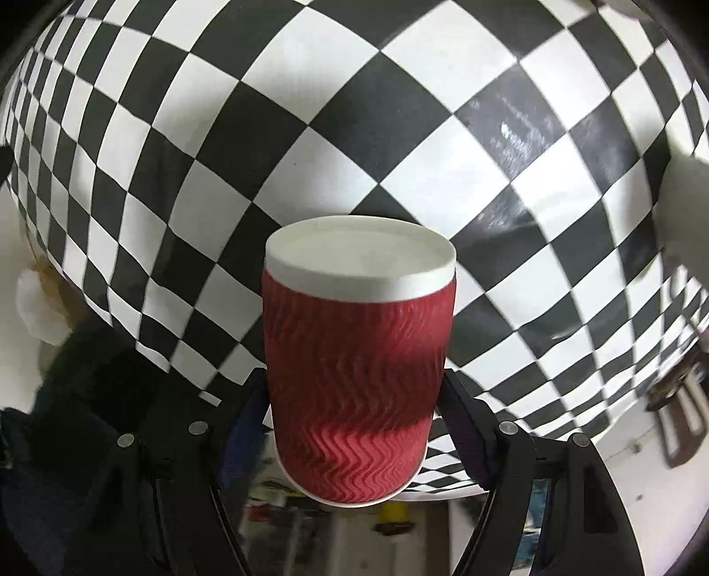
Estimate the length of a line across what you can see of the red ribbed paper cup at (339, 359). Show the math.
Actual size ≈ 6.4 cm
Edges: (265, 354), (443, 368)
Size in the image = √((443 - 265)² + (368 - 354)²) = 179 px
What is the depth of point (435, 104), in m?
0.100
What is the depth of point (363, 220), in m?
0.121
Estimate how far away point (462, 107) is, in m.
0.099
